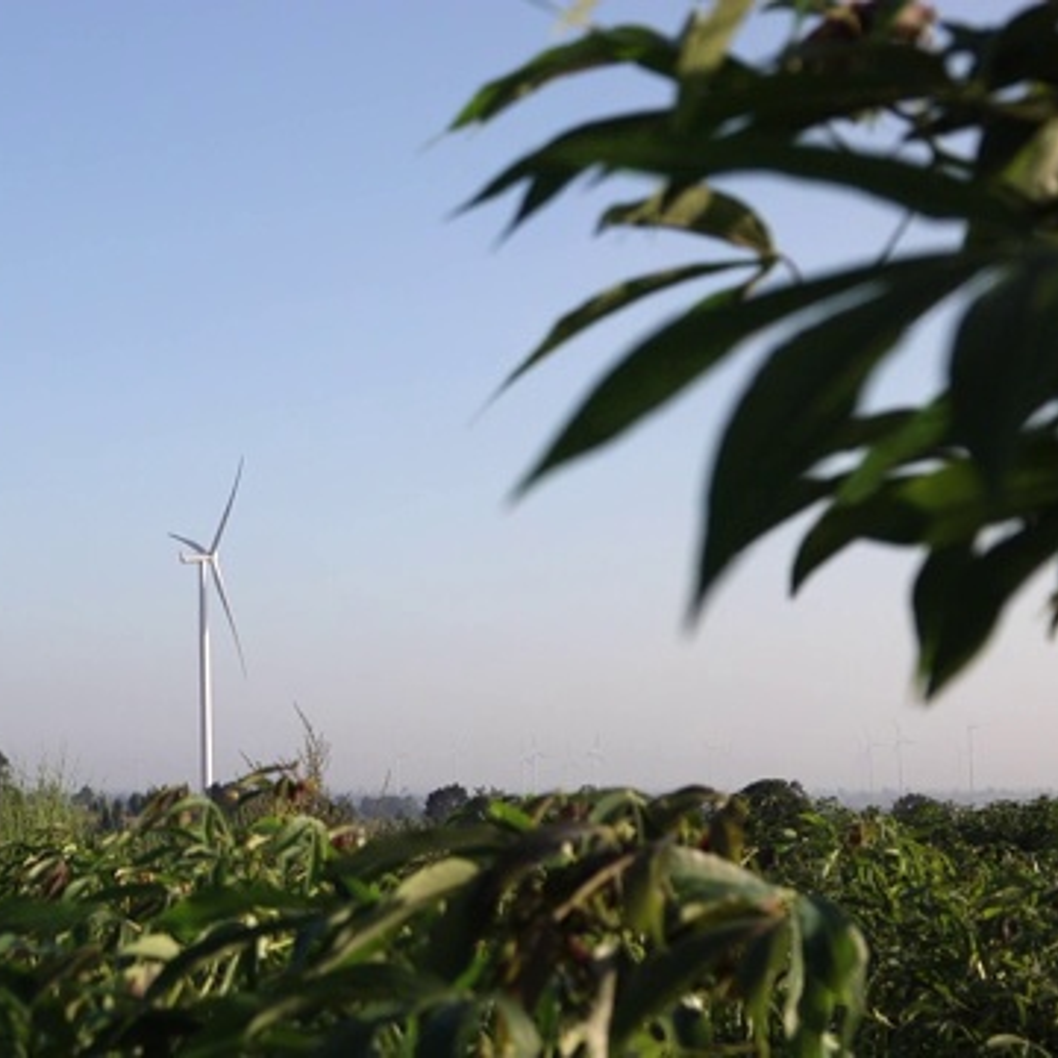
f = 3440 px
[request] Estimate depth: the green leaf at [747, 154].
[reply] The camera depth at the green leaf at [747, 154] is 96.5 centimeters.
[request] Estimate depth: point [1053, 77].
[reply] The camera depth at point [1053, 77] is 107.2 centimeters.
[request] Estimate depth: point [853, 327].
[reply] The camera depth at point [853, 327] is 94.1 centimeters.
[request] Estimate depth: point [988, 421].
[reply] The camera depth at point [988, 421] is 89.5 centimeters.
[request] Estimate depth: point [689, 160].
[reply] The camera depth at point [689, 160] is 97.8 centimeters.
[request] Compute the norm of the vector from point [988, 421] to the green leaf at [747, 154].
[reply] The segment joining point [988, 421] and the green leaf at [747, 154] has a length of 11.6 centimeters.
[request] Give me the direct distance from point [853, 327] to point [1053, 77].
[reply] Point [1053, 77] lies at a distance from point [853, 327] of about 18.1 centimeters.
